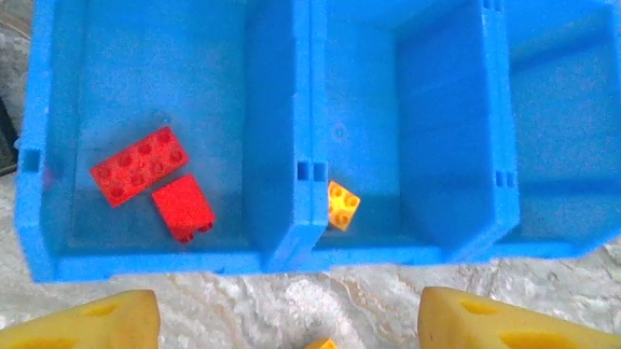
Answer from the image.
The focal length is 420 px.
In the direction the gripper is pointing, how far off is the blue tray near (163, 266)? 14.3 centimeters
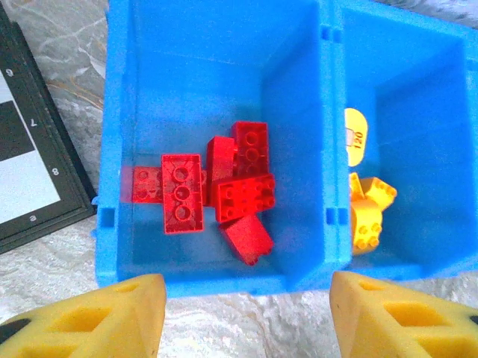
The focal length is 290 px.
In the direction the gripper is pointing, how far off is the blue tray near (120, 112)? 10.2 centimeters
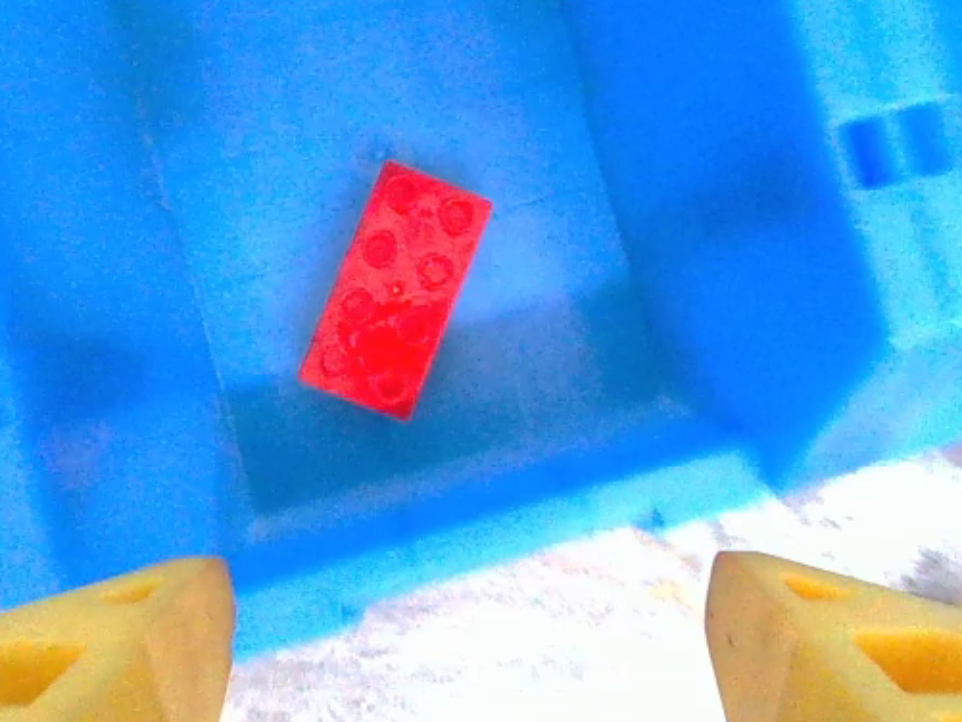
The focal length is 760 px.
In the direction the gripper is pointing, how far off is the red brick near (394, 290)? 11.6 centimeters
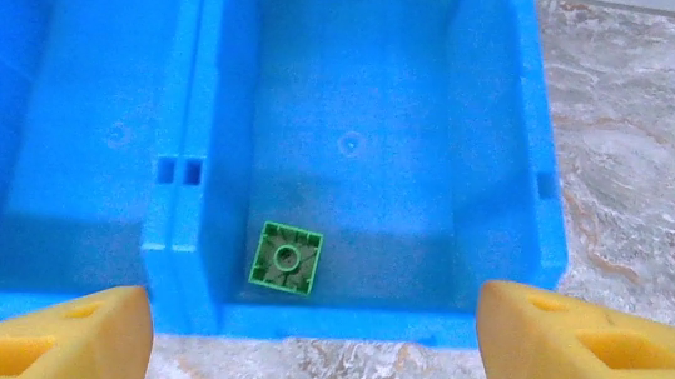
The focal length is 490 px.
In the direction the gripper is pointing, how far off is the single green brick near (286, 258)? 13.5 centimeters
